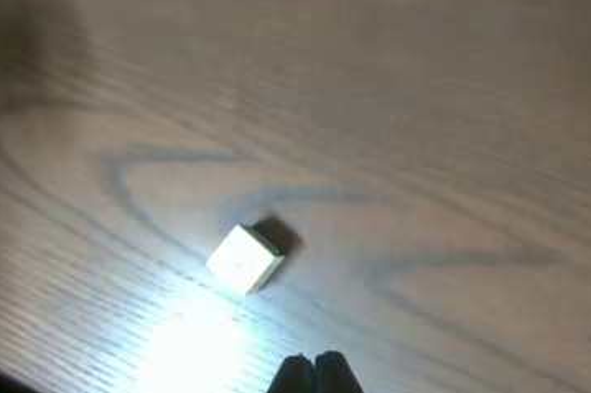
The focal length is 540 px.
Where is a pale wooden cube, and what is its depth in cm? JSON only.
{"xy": [242, 263], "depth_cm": 31.3}
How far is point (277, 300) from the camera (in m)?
0.34
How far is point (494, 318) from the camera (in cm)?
30.9
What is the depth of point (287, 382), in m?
0.08
